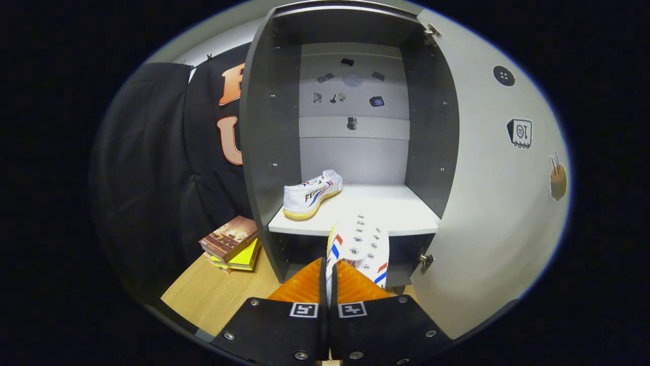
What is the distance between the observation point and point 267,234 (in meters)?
0.281

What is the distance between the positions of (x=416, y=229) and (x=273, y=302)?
0.274 metres

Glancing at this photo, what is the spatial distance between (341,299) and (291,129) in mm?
417

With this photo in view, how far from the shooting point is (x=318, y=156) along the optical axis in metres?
0.497

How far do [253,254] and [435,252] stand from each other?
0.534 m

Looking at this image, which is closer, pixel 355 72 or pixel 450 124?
pixel 450 124

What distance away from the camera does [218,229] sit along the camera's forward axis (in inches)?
20.98

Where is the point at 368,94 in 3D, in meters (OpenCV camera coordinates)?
(0.127, -0.301, 0.418)

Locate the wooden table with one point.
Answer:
[213, 295]

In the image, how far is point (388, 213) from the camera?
32.0 centimetres

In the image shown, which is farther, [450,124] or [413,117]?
[413,117]

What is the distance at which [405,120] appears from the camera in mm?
423

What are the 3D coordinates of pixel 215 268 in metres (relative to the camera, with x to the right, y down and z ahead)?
(-0.410, 0.355, 0.437)

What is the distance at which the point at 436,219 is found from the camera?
0.273 m

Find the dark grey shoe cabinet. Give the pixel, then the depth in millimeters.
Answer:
[266,132], 276 millimeters

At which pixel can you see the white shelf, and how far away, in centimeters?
[385, 211], 32.7 centimeters

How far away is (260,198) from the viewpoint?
10.54 inches

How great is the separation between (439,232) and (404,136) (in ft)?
1.087

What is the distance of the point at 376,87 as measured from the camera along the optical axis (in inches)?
15.98

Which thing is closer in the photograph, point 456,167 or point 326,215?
point 456,167
